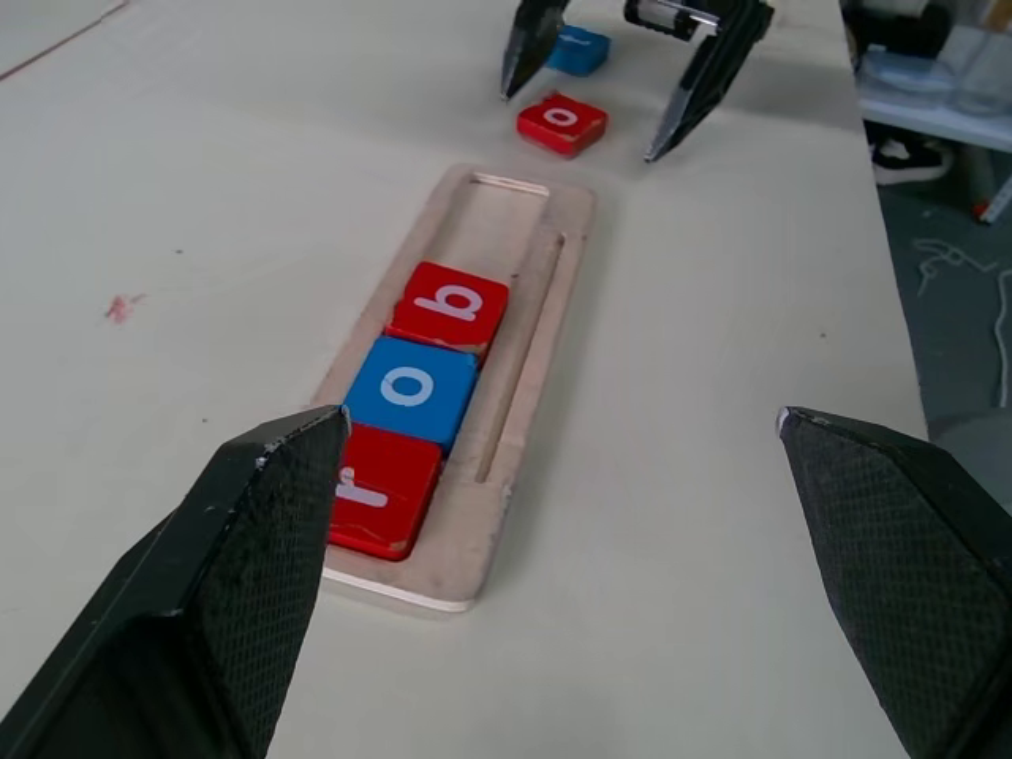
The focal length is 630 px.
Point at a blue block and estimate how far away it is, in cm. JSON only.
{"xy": [413, 388], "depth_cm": 16.9}
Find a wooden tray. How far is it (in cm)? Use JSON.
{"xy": [494, 225], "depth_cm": 22.7}
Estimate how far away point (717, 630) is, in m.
0.144
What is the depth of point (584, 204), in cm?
23.4
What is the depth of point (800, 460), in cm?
9.4
